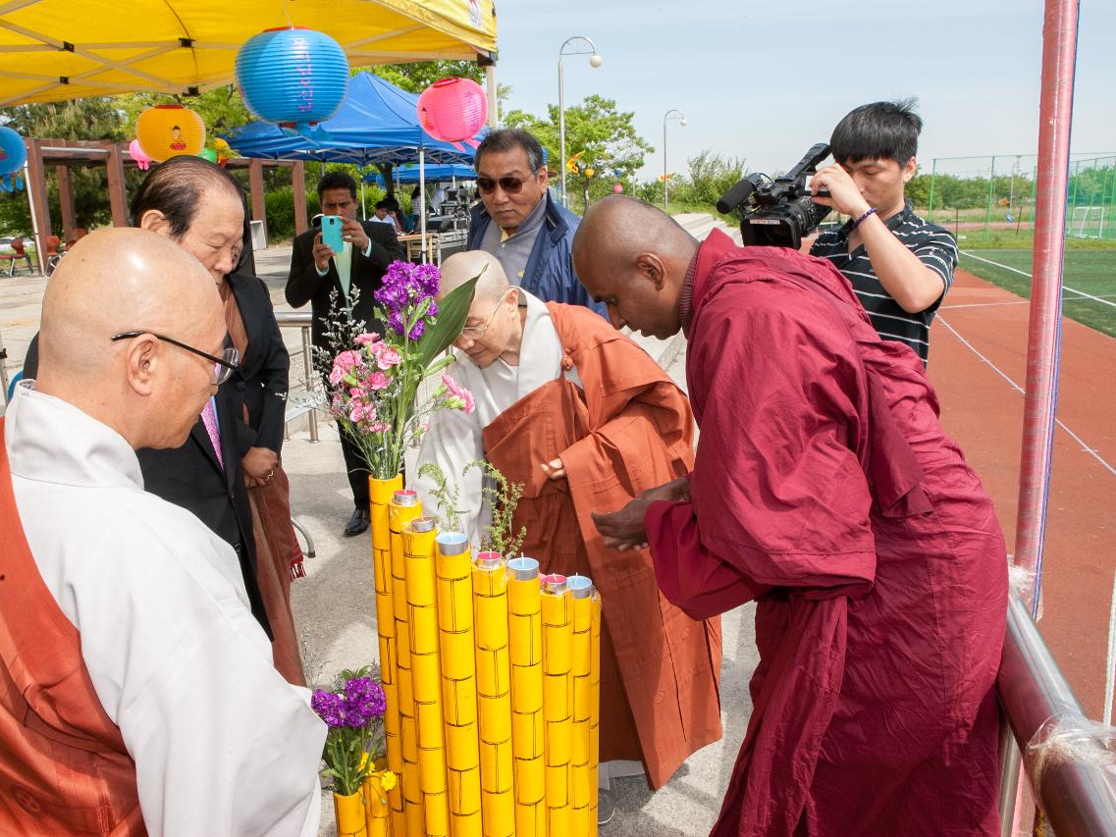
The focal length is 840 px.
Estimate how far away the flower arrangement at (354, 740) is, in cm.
195.9
